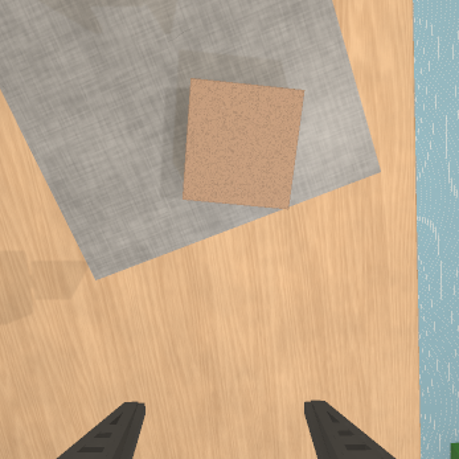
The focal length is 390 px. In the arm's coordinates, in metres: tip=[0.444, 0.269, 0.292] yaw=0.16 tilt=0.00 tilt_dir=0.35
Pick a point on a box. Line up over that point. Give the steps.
Box: pixel (241, 143)
Where the gripper would land: (222, 209)
Gap right in the picture ≈ 0.017 m
Gap up in the picture ≈ 0.076 m
Picture right, in the arm's axes = (cos(yaw), sin(yaw)) = (cos(0.16), sin(0.16)) = (0.987, 0.159)
Picture up, in the arm's axes = (-sin(yaw), cos(yaw)) = (-0.159, 0.987)
Move = gap right × picture right + gap up × picture up = 0.017 × (0.987, 0.159) + 0.076 × (-0.159, 0.987) = (0.005, 0.078) m
Target = tip + move = (0.444, 0.269) + (0.005, 0.078) = (0.449, 0.347) m
Length of the move = √(0.005² + 0.078²) = 0.078 m
Lined up to begin with (within 0.02 m)? 0.078 ≥ 0.02, so no
